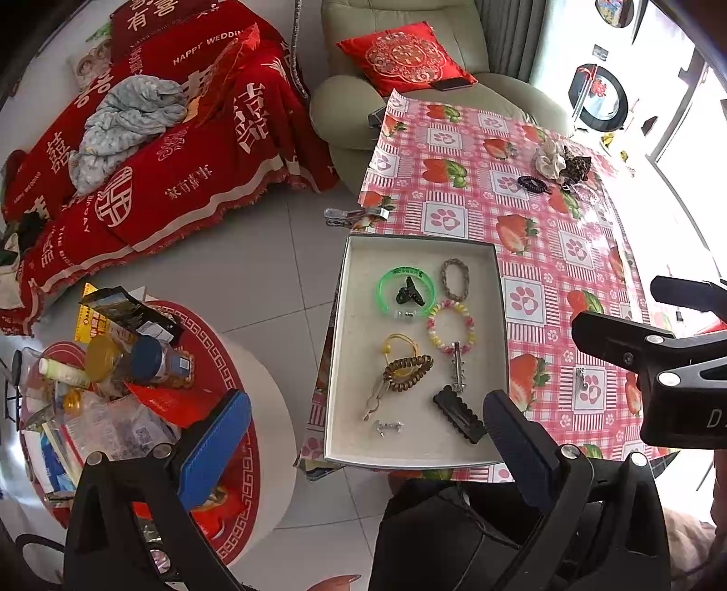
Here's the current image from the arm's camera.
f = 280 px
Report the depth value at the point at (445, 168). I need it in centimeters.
approximately 46.6 centimeters
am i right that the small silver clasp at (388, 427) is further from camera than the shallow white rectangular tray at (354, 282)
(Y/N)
N
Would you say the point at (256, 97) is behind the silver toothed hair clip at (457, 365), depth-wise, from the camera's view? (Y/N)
Y
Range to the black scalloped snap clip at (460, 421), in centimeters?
approximately 30.6 centimeters
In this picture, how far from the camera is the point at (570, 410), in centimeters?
approximately 30.3 centimeters
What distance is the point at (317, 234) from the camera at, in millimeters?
approximately 1080 millimeters
